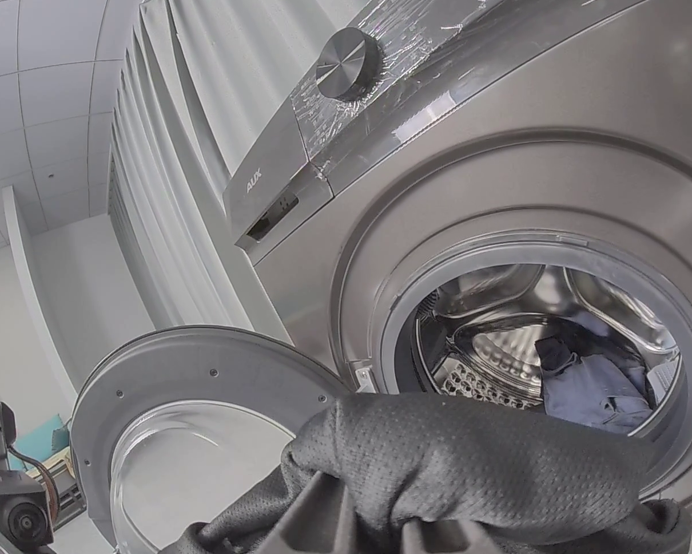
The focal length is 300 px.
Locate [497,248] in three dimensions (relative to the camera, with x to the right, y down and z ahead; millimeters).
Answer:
(108, -21, 197)

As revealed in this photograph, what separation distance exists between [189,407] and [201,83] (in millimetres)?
1476

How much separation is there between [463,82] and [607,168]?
106mm

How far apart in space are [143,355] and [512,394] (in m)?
0.63

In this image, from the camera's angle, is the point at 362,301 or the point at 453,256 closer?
the point at 453,256

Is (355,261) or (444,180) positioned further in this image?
(355,261)

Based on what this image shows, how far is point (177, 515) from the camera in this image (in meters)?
0.29

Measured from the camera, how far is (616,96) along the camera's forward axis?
4.35 inches

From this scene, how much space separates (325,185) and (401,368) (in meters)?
0.22

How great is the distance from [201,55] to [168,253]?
1181 mm

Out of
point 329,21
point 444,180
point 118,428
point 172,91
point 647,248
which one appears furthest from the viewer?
point 172,91

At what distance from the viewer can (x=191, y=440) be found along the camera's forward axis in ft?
1.00

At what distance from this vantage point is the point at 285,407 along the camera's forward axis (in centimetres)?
32.7

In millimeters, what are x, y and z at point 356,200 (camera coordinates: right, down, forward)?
(9, -68, 260)

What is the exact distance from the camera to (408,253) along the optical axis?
0.26 m

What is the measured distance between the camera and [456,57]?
6.26 inches

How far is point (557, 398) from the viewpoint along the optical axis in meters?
0.40

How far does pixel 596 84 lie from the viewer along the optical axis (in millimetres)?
116

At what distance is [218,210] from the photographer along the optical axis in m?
1.32

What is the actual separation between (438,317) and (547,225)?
0.46m

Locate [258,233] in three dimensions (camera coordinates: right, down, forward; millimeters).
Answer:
(-116, -58, 389)

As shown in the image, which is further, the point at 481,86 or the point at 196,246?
the point at 196,246

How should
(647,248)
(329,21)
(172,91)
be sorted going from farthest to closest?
(172,91) > (329,21) > (647,248)
